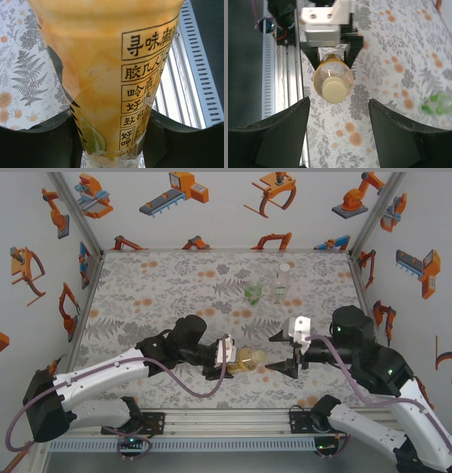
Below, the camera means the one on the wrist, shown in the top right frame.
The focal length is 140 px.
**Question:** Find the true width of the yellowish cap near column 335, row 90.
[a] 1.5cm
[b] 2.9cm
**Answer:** b

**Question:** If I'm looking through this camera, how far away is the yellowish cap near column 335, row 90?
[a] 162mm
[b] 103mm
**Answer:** a

